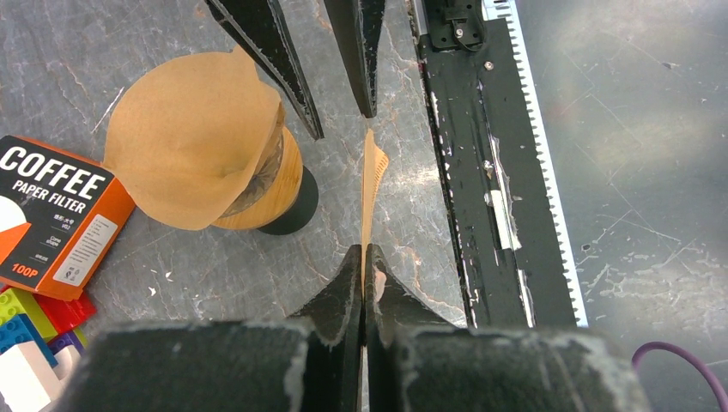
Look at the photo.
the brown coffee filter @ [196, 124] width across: 10 centimeters
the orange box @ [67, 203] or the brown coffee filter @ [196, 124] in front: The brown coffee filter
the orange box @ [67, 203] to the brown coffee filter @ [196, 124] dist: 22 centimeters
